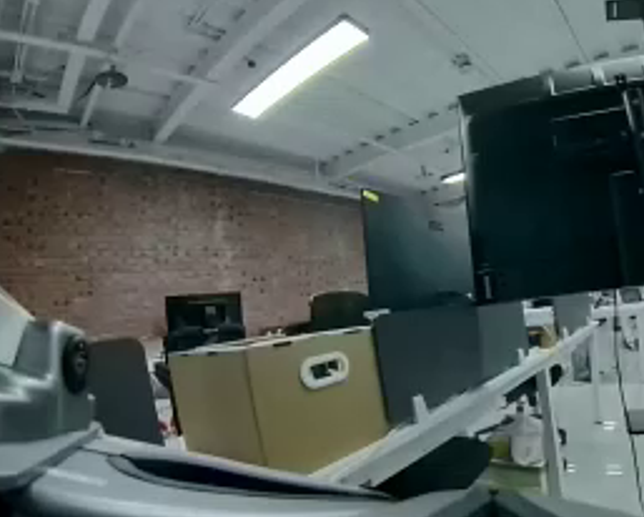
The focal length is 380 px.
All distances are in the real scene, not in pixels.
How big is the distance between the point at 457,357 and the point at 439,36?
2.33 meters

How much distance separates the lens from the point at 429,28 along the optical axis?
7.600ft

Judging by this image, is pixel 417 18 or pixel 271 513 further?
pixel 417 18

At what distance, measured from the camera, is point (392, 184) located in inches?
177.43

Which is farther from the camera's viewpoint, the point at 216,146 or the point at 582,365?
the point at 216,146

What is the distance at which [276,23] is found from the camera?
2187mm

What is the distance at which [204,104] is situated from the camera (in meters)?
3.28

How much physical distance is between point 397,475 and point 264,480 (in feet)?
3.98

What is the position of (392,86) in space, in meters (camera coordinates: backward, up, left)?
(-2.997, 1.399, -0.484)

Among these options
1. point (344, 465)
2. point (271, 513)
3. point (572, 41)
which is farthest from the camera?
point (572, 41)

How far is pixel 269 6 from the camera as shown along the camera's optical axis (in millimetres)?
2098

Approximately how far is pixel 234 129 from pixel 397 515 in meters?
3.92

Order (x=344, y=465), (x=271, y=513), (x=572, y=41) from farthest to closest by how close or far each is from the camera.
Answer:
(x=572, y=41) → (x=344, y=465) → (x=271, y=513)

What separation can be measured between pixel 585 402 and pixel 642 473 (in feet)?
4.50

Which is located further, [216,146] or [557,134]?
[216,146]

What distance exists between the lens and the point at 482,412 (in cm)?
97.2

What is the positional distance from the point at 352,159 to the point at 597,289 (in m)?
3.59

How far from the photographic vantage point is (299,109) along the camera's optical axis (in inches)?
132.65

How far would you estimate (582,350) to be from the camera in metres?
2.94

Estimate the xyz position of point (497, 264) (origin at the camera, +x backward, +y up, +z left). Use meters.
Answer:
(-0.955, -0.010, -0.468)

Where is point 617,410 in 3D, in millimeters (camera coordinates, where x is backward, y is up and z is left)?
(-2039, -1142, -2108)

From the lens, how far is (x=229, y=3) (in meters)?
2.26

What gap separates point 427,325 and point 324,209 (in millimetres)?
3861
